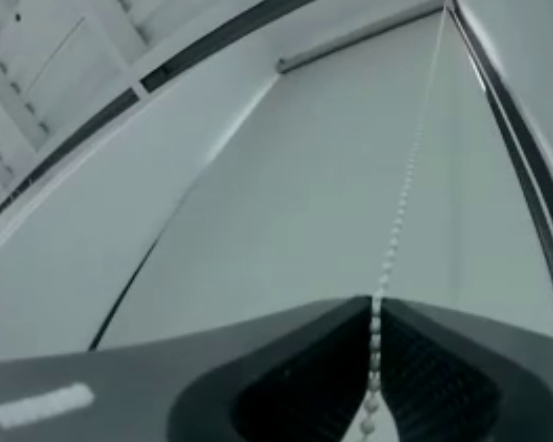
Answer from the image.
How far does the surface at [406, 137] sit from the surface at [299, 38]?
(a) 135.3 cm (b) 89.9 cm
b
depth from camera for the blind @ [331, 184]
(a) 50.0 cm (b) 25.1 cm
a
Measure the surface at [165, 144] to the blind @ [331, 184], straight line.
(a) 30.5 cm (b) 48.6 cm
b
